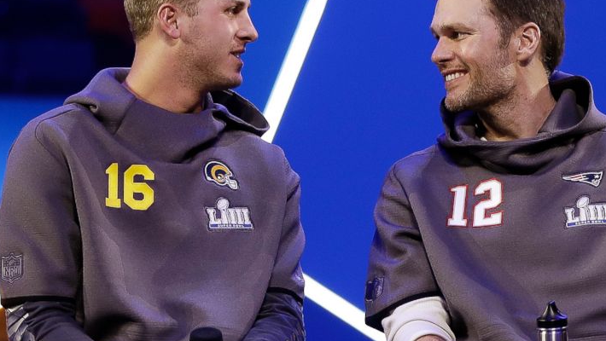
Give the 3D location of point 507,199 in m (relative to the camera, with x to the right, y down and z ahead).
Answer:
(0.49, 0.07, 5.42)

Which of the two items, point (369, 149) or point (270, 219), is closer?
point (270, 219)

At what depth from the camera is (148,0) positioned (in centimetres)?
591

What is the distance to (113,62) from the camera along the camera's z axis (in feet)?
24.1

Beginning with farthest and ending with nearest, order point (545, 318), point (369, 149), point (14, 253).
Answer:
point (369, 149) → point (14, 253) → point (545, 318)

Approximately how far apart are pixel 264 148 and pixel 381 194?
14.4 inches

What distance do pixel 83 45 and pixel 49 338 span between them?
8.24ft

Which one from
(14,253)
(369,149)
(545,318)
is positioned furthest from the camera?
(369,149)

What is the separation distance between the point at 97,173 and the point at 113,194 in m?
0.06

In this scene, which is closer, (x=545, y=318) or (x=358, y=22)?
(x=545, y=318)

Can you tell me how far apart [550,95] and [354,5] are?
1.58m

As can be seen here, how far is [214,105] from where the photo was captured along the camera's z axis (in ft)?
19.4

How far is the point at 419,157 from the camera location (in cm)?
572

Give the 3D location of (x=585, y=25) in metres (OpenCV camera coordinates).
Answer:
(0.89, -0.46, 7.20)

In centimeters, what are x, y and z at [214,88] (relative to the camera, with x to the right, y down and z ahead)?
(-23, -21, 586)

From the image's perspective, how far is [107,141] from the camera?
5413 mm

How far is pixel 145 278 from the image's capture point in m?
5.27

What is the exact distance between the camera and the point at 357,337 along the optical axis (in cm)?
721

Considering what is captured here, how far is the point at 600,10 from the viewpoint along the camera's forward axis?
7196 millimetres

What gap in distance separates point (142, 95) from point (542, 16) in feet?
3.41

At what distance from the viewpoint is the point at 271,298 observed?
18.4 feet

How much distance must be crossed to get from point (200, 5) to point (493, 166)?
897 mm

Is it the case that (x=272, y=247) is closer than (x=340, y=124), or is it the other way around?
(x=272, y=247)
